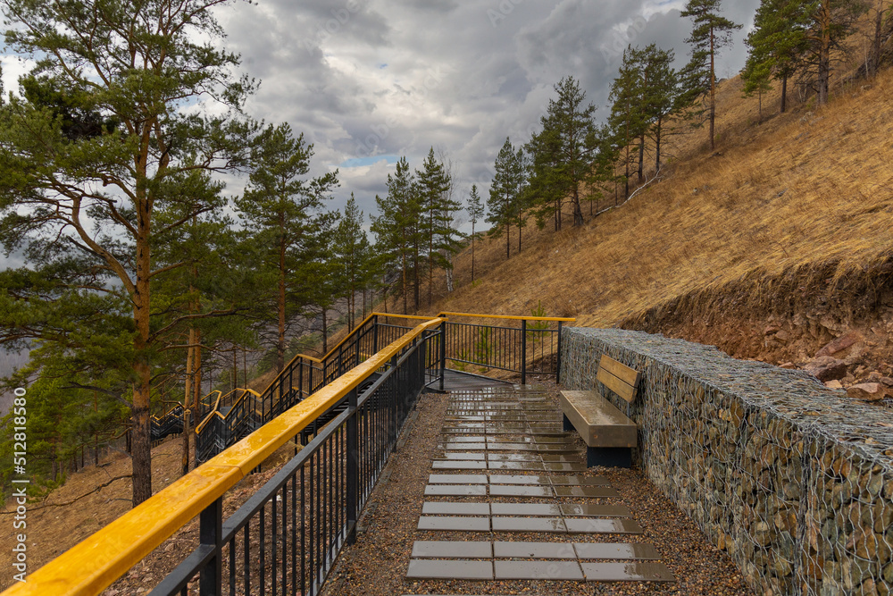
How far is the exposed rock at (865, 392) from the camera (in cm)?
311.8
